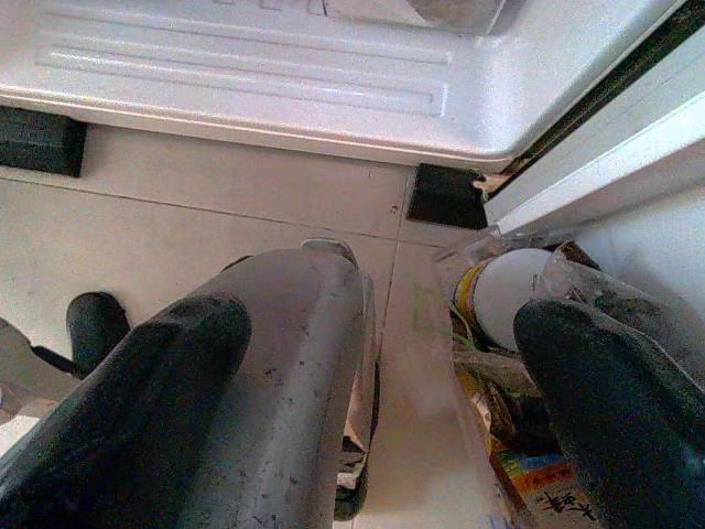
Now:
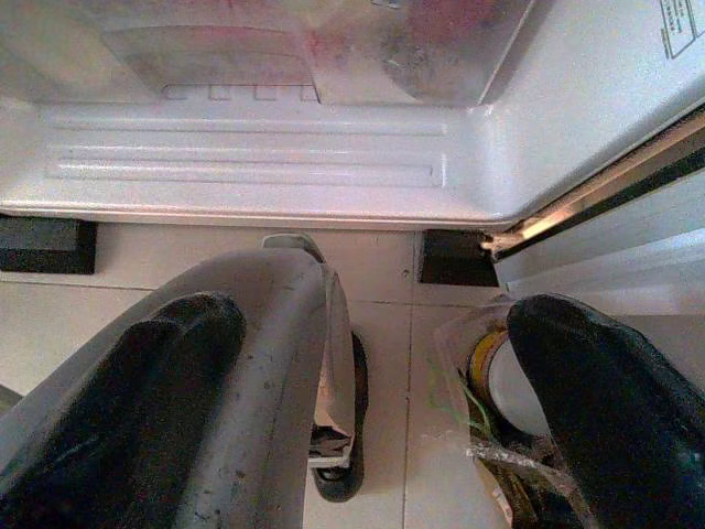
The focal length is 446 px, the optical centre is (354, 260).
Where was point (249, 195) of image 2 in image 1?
[245, 105]
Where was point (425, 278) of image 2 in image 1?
[414, 215]
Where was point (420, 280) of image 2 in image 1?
[408, 217]
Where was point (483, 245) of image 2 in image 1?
[474, 184]
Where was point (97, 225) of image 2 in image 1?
[87, 125]
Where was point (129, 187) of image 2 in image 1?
[123, 84]
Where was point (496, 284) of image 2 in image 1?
[484, 223]
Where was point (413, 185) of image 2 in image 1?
[412, 112]
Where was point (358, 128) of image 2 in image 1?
[363, 47]
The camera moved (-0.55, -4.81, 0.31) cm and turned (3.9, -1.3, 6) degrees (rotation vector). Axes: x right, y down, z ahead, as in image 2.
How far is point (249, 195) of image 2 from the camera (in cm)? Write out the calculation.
Same point in image 1: (245, 105)
Lens distortion: small
With the camera's turn undone = (245, 105) rotated by (-3.9, 1.3, -6) degrees = (244, 150)
Shift in y = 150 - 195 = -45 px
Pixels from centre = 150 - 260 = -110 px
Depth = (focal length × move down - pixels from centre × move ahead) / shift = (446 × (-4.81) - (-110) × 0.31) / (-45) = (-2145.26 - (-34.1)) / (-45) = -2111.16 / (-45) = 46.9 cm
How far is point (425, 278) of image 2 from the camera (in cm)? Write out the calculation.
Same point in image 1: (414, 215)
Lens distortion: small
With the camera's turn undone = (414, 215) rotated by (-3.9, 1.3, -6) degrees = (421, 239)
Shift in y = 239 - 278 = -39 px
Pixels from centre = 239 - 260 = -21 px
Depth = (focal length × move down - pixels from centre × move ahead) / shift = (446 × (-4.81) - (-21) × 0.31) / (-39) = (-2145.26 - (-6.51)) / (-39) = -2138.75 / (-39) = 54.8 cm
